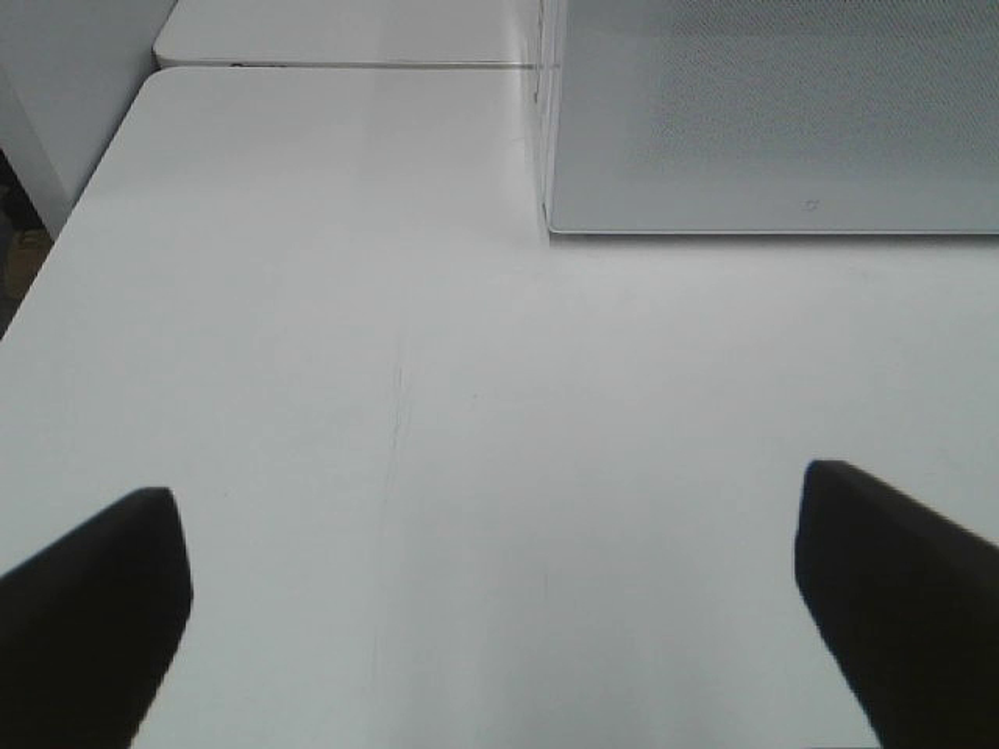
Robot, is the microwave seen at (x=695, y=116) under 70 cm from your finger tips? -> yes
